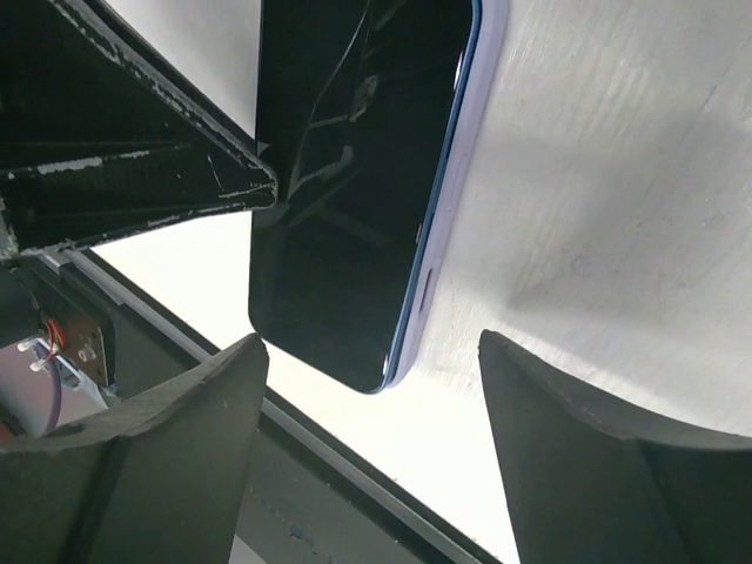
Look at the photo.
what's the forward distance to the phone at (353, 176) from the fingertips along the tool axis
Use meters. Moving straight along its axis, the tool tip reaches the level of the phone at (353, 176) after 0.048 meters.
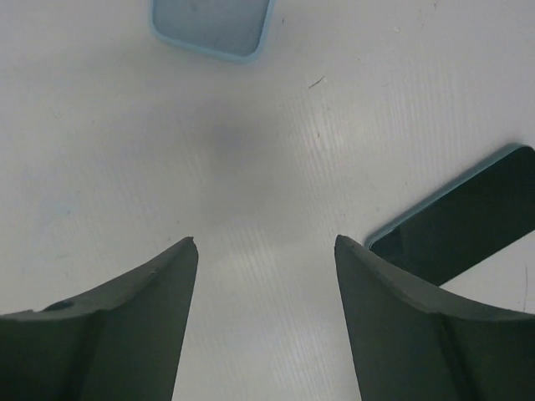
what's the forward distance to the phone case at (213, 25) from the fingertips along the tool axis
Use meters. Moving straight along its axis, the tool tip reaches the level of the phone case at (213, 25) after 0.151 meters.
